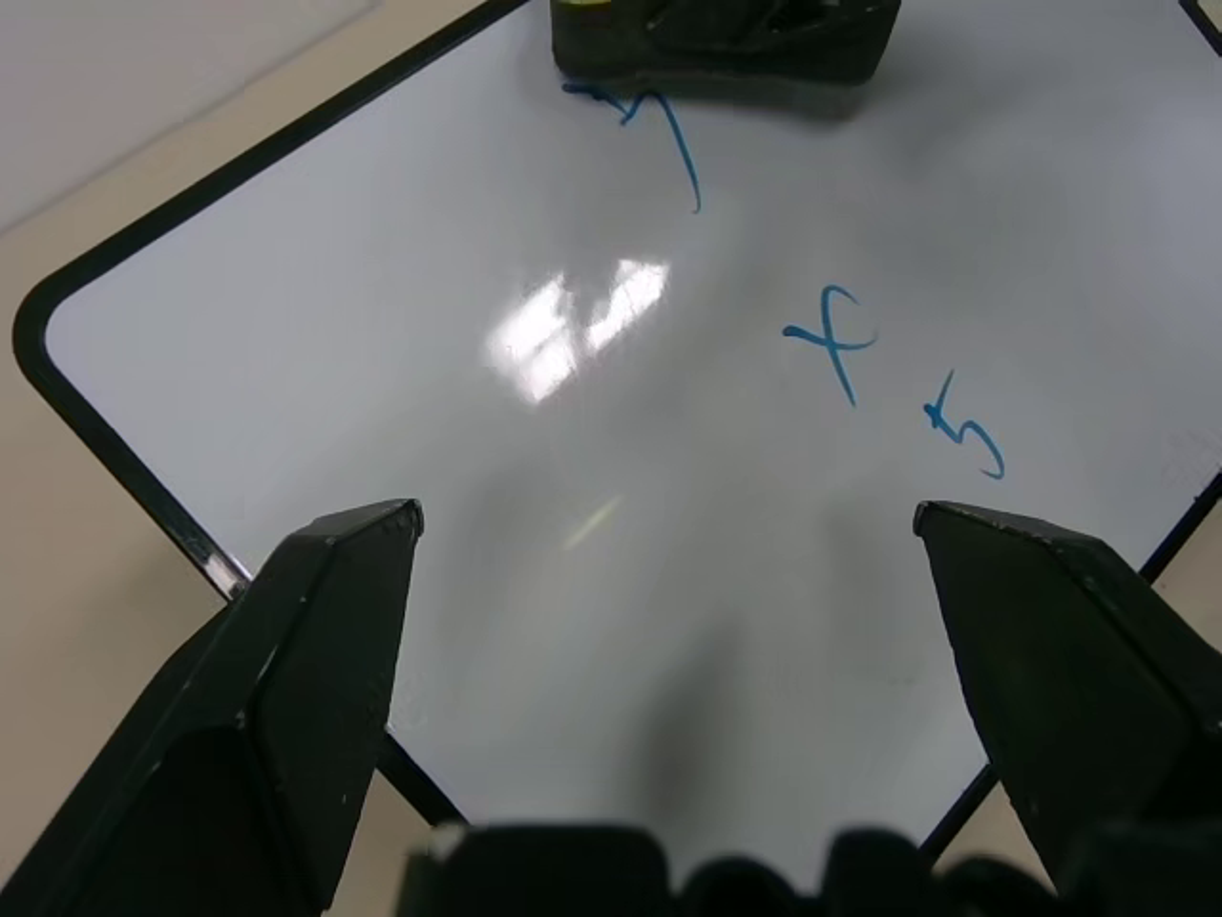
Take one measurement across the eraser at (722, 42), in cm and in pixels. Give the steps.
True span ≈ 7.2 cm
Edges: (552, 42), (886, 42)
Span in pixels = 886 − 552 = 334 px
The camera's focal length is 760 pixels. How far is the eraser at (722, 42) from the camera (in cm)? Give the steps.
Depth = focal length × true span ÷ span in pixels = 760 × 7.2 ÷ 334 = 16.4 cm
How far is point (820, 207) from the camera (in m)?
0.177
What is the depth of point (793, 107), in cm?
17.9
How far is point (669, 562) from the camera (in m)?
0.158
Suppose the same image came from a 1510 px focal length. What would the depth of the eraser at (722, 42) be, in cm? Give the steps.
Depth = focal length × true span ÷ span in pixels = 1510 × 7.2 ÷ 334 = 32.6 cm
